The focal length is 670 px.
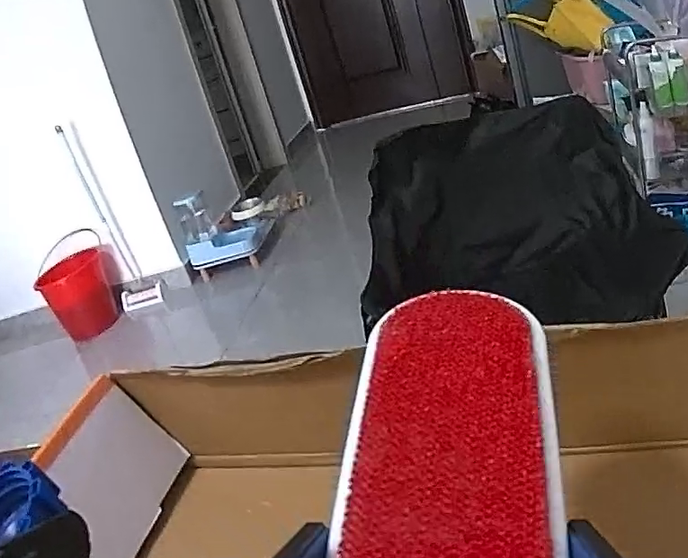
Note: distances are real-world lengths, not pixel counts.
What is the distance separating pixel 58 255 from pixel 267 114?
5.015ft

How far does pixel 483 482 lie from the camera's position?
0.133 m

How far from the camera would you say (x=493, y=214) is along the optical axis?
1.291 meters

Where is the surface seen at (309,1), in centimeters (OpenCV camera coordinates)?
(-28.1, -189.3, 428.9)

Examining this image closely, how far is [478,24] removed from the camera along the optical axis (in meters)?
4.149

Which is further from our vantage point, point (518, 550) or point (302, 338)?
point (302, 338)

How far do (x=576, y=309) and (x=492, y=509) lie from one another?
1118mm

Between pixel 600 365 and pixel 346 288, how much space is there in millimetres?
2034

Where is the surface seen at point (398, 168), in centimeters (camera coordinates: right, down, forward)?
(10.4, -21.8, 130.8)

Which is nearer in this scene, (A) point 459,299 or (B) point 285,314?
(A) point 459,299

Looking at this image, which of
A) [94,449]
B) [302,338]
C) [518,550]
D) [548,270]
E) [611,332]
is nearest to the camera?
[518,550]

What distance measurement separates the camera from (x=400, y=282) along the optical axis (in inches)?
47.59

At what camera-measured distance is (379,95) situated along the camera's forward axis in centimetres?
450.9

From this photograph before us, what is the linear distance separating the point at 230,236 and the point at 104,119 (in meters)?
0.732

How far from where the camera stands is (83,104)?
2.492 m

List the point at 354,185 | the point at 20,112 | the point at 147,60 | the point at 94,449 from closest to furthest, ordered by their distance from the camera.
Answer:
the point at 94,449 → the point at 20,112 → the point at 147,60 → the point at 354,185

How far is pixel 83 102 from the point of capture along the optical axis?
8.164 feet

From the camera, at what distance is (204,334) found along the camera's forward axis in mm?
2350

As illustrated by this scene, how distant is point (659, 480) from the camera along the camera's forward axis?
259mm

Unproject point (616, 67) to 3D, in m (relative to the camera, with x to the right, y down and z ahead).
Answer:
(0.722, -0.607, 1.679)

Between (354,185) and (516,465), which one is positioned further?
(354,185)

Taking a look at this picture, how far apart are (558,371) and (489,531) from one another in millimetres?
164

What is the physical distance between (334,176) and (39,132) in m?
1.556
